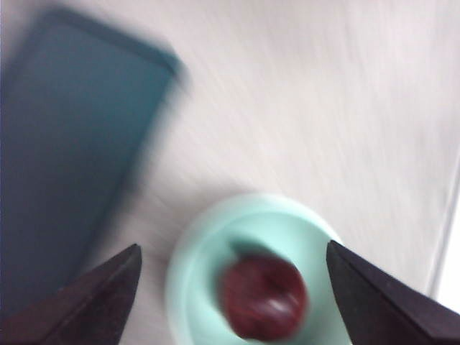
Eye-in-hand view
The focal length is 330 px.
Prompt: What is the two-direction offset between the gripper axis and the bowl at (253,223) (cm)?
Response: right by 1.2 centimeters, down by 4.9 centimeters

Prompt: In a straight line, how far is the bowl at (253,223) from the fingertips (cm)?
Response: 12.0 centimeters

